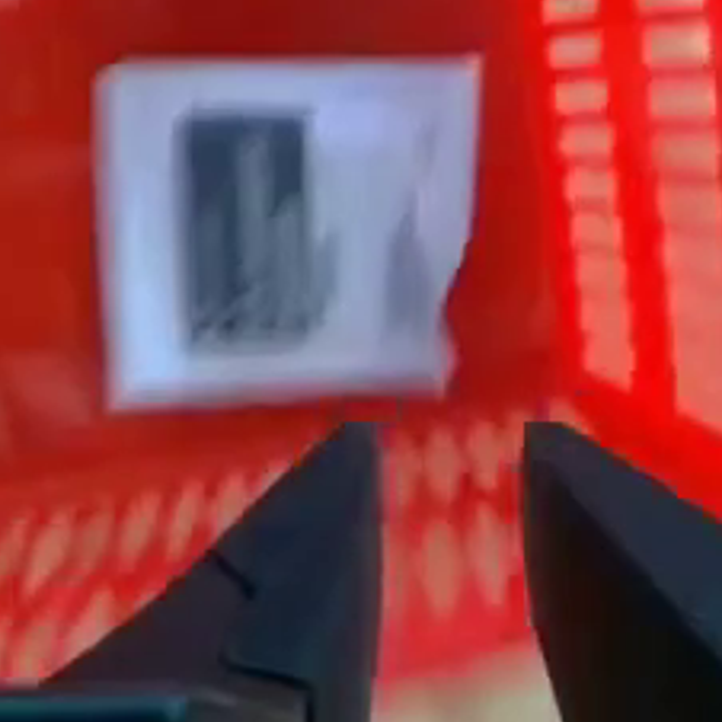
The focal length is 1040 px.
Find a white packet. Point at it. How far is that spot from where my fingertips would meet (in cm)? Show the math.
Where the fingertips would meet: pixel (460, 459), depth: about 10.9 cm
White packet: pixel (285, 167), depth: about 16.7 cm
Forward = object depth - fingertip depth = 16.7 - 10.9 = 5.8 cm
Right of the fingertips: about -2.3 cm
Down from the fingertips: about -3.7 cm
Distance = sqrt(forward^2 + right^2 + down^2) = sqrt(5.8^2 + (-2.3)^2 + (-3.7)^2) = 7.3 cm
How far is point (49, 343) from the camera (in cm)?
17.3
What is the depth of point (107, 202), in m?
0.167
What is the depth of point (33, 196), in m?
0.168
